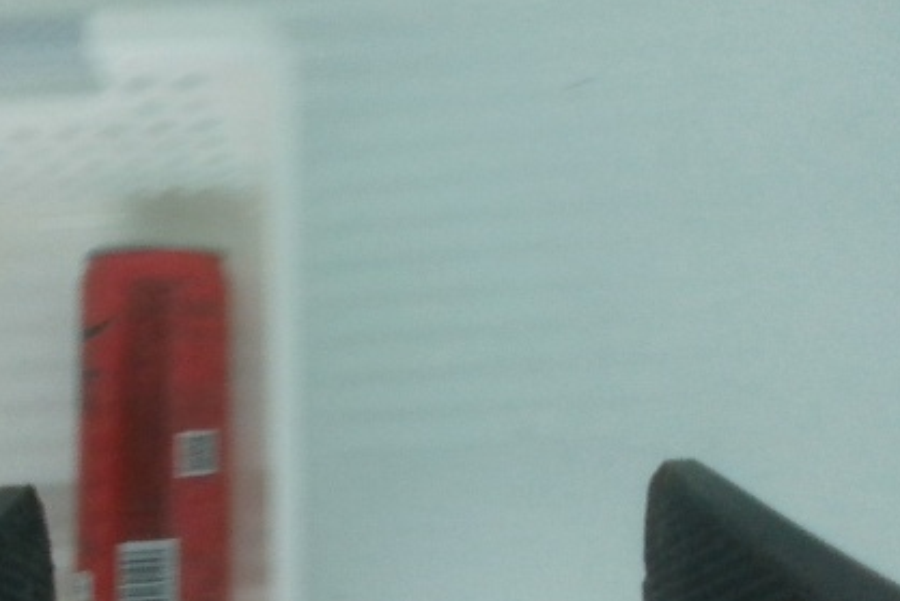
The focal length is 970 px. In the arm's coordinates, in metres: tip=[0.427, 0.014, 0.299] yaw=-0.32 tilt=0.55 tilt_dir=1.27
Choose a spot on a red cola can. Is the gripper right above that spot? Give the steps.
Red cola can: at (158, 479)
Going straight down, the gripper lands at: (356, 503)
Error right in the picture ≈ -0.063 m
Error up in the picture ≈ 0.011 m
Picture right, in the arm's axes = (cos(yaw), sin(yaw)) = (cos(-0.32), sin(-0.32)) = (0.949, -0.315)
Picture up, in the arm's axes = (-sin(yaw), cos(yaw)) = (0.315, 0.949)
Move = error right × picture right + error up × picture up = -0.063 × (0.949, -0.315) + 0.011 × (0.315, 0.949) = (-0.056, 0.030) m
New position = tip + move = (0.427, 0.014) + (-0.056, 0.030) = (0.371, 0.044) m
Length of the move = √((-0.056)² + 0.030²) = 0.064 m
Lined up (within 0.02 m)? 0.064 ≥ 0.02, so no
